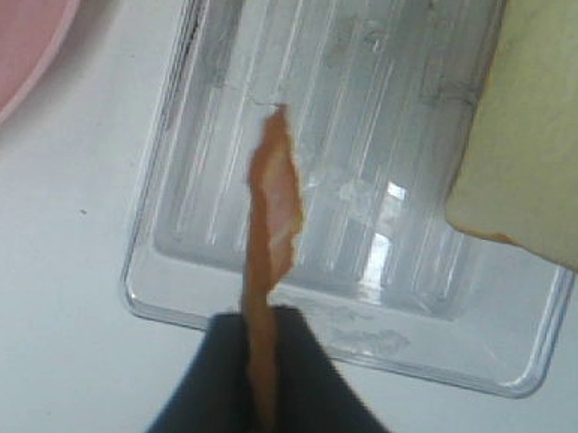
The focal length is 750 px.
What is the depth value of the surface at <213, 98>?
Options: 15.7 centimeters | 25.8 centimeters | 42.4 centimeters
25.8 centimeters
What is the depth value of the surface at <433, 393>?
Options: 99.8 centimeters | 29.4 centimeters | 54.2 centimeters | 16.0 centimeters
29.4 centimeters
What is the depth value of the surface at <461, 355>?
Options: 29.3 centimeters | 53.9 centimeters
29.3 centimeters
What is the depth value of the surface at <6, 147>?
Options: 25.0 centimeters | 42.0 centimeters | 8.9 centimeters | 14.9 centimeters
25.0 centimeters
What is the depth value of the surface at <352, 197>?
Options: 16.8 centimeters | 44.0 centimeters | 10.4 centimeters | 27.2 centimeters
27.2 centimeters
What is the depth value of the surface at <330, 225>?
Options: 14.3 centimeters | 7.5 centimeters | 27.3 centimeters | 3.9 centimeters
27.3 centimeters
